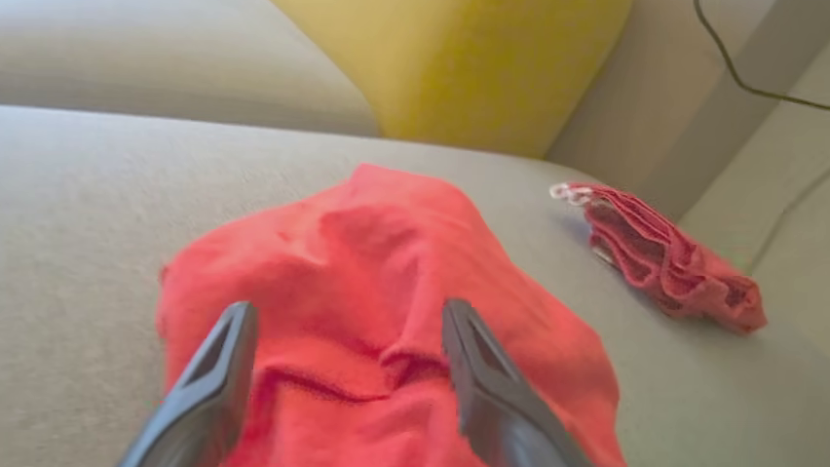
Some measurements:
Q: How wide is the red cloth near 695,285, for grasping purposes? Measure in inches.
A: Approximately 2.1 in
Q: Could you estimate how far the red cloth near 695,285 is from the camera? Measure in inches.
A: Approximately 14.4 in
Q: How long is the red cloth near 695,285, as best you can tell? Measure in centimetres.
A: Approximately 19.4 cm
